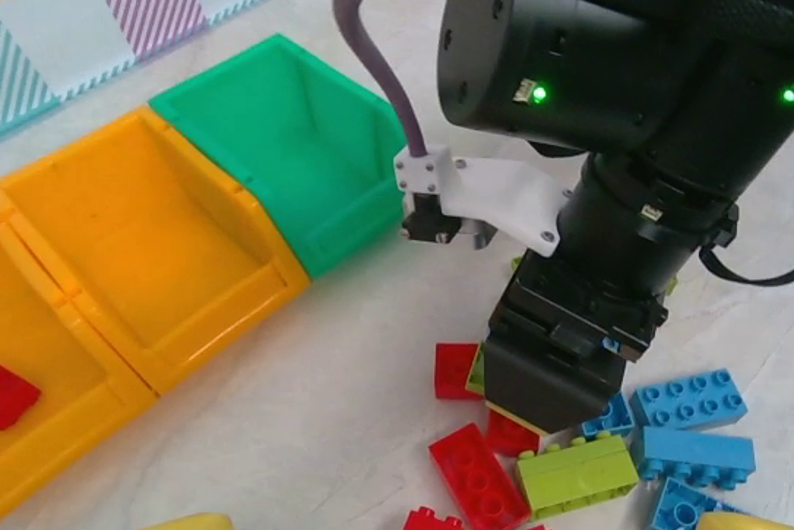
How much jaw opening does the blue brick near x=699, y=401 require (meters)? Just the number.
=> 0.033
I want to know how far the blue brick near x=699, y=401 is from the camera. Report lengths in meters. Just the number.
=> 0.359
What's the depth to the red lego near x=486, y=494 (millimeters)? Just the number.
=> 326
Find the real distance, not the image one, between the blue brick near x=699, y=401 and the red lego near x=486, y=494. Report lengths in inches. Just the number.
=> 5.8
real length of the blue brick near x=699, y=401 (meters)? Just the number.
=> 0.065
